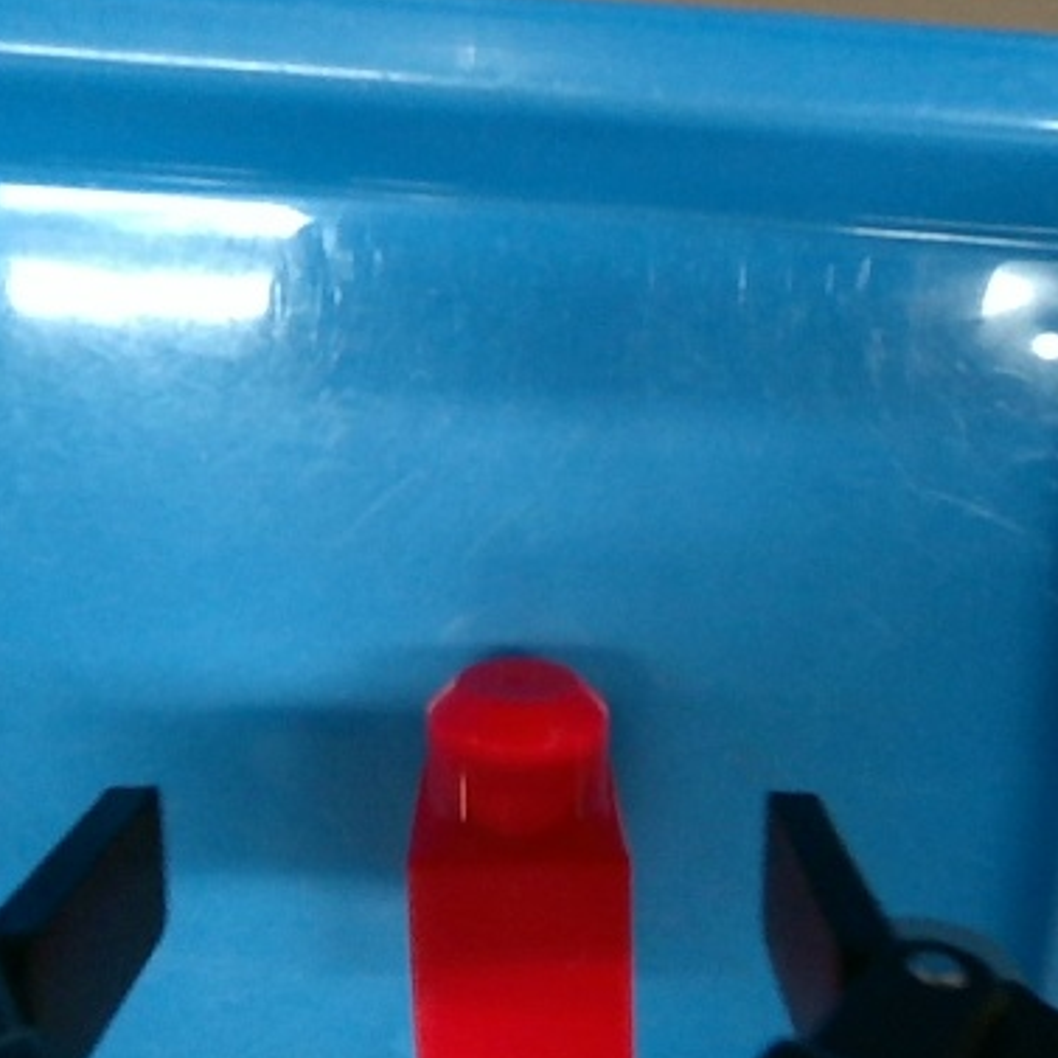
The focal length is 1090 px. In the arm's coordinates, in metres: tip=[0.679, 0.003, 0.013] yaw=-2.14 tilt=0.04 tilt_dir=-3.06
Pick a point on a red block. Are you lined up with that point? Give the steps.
Red block: pixel (526, 927)
Going straight down, the gripper lands at: (462, 864)
Offset right in the picture ~ 0.009 m
Offset up in the picture ~ 0.001 m
Picture right, in the arm's axes = (cos(yaw), sin(yaw)) = (cos(-2.14), sin(-2.14)) = (-0.539, -0.842)
Picture up, in the arm's axes = (-sin(yaw), cos(yaw)) = (0.842, -0.539)
Move = offset right * picture right + offset up * picture up = 0.009 * (-0.539, -0.842) + 0.001 * (0.842, -0.539) = (-0.004, -0.008) m
Goal = tip + move = (0.679, 0.003) + (-0.004, -0.008) = (0.675, -0.005) m
Distance to move = sqrt((-0.004)**2 + (-0.008)**2) = 0.009 m
Lined up (within 0.02 m)? 0.009 < 0.02, so yes
